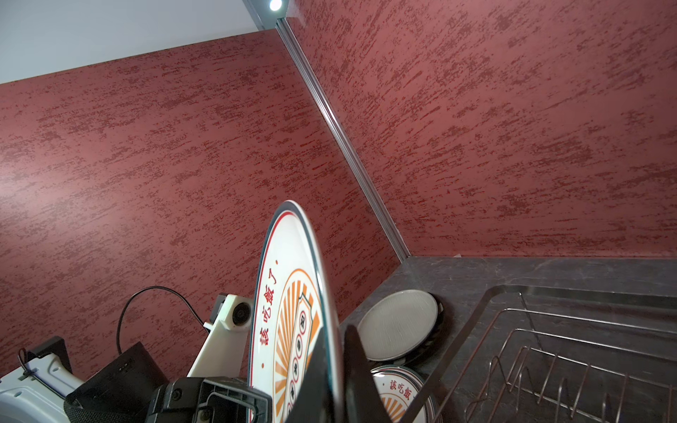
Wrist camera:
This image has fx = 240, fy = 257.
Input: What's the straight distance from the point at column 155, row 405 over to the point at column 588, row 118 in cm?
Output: 64.8
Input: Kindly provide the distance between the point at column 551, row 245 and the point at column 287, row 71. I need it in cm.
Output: 91.0
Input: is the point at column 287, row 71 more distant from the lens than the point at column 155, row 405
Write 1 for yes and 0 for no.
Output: 1
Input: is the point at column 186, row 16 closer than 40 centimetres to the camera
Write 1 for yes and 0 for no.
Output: 0
